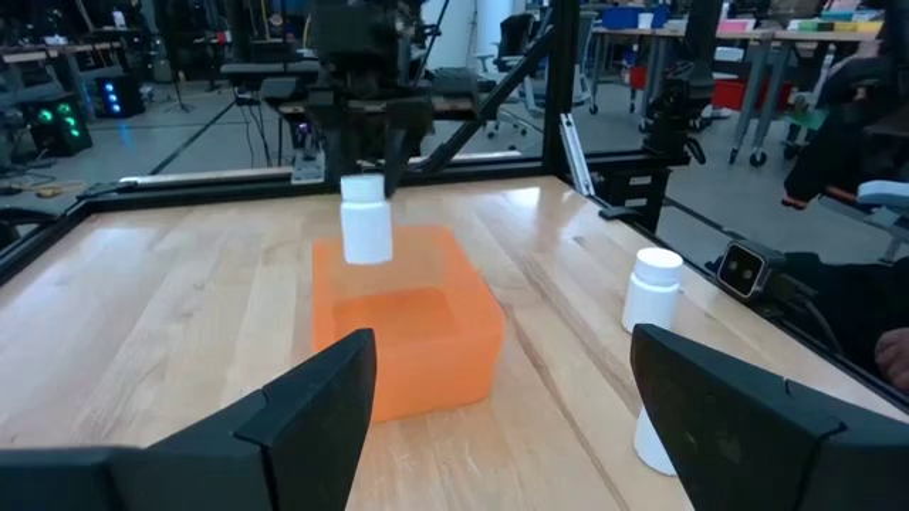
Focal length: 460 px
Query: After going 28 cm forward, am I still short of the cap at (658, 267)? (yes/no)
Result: No.
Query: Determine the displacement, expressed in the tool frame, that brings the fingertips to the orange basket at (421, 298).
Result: Left 4.7 cm; down 13.2 cm; forward 31.1 cm.
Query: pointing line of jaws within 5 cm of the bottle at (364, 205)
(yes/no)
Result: No.
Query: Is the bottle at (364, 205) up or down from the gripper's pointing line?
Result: Down.
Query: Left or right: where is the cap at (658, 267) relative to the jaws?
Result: Right.
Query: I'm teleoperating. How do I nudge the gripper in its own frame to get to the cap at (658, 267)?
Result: Right 13.4 cm; down 6.3 cm; forward 21.4 cm.
